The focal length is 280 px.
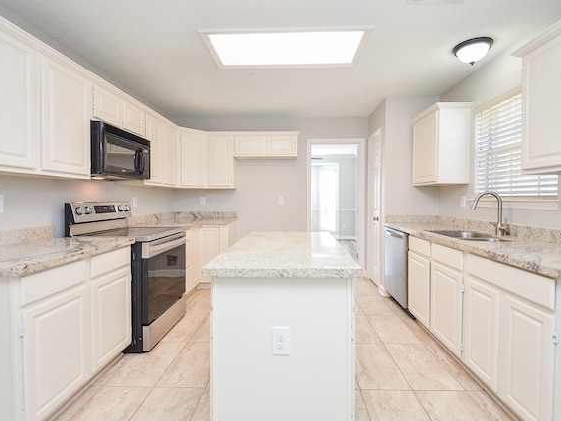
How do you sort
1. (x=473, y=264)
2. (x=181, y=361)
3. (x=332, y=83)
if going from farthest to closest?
(x=332, y=83) → (x=181, y=361) → (x=473, y=264)

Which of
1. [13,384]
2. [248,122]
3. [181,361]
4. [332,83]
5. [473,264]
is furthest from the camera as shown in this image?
[248,122]

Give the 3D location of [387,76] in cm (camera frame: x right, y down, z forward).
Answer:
(111, -138, 285)

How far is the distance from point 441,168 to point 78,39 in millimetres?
3405

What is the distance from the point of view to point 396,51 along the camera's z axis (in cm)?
235

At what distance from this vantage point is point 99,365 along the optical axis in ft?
6.12

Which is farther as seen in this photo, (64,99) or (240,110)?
(240,110)

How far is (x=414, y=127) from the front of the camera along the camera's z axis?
3300mm

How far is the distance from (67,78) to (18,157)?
66 centimetres

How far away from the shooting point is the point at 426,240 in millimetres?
2427

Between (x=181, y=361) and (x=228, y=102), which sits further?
(x=228, y=102)

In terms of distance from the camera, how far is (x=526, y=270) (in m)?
1.34

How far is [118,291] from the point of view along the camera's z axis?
6.78 feet

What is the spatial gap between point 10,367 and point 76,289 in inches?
17.4

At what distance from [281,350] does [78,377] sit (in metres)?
1.31

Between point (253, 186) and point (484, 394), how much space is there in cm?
352

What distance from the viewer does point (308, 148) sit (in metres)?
4.30

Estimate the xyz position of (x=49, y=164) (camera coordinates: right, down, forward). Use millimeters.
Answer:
(-1438, -288, 1782)

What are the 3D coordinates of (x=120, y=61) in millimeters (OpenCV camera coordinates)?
(-1459, -1368, 2598)

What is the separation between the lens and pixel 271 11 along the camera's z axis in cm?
187

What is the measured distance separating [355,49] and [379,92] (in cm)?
114

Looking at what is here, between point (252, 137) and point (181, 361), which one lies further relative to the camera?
point (252, 137)

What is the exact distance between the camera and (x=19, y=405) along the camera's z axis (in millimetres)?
1351
